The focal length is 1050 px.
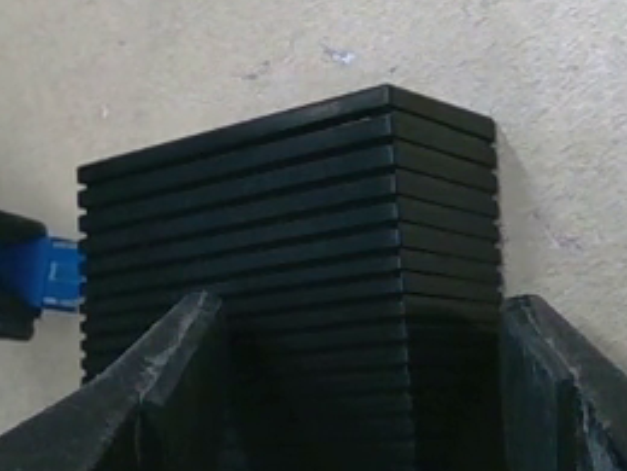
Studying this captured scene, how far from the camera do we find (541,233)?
0.153 m

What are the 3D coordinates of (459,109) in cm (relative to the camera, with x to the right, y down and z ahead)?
(2.1, -1.8, 15.0)

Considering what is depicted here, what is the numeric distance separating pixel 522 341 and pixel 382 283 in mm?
20

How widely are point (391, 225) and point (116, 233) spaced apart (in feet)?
0.170

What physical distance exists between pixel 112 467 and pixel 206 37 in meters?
0.125

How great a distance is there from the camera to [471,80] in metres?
0.164

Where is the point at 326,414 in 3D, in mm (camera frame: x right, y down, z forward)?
(2, 24, 141)

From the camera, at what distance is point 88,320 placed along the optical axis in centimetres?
17.2

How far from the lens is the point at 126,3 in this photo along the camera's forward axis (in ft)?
0.724

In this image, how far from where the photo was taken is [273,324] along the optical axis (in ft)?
0.485

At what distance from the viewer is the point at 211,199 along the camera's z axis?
157 mm

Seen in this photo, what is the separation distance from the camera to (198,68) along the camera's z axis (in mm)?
204

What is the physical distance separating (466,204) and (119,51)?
10.2 centimetres

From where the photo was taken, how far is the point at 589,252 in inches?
5.83

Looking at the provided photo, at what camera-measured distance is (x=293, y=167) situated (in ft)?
0.485

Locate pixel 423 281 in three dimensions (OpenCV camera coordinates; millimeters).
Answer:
(15, 6, 138)

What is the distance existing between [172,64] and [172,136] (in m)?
0.015
